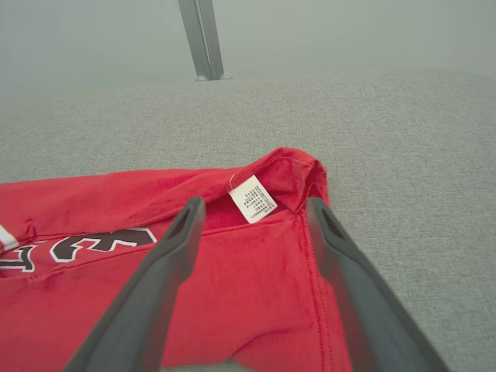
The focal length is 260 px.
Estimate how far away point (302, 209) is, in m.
0.195
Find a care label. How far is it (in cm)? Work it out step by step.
Position in the image: (253, 198)
Edge pixels: (240, 183), (264, 216)
Size in pixels = √((264 - 240)² + (216 - 183)²) = 41 px
Actual size ≈ 3.1 cm
Depth = focal length × actual size / size in pixels = 260 × 3.1 / 41 = 19.7 cm
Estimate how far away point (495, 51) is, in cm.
57.6
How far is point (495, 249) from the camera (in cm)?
18.6
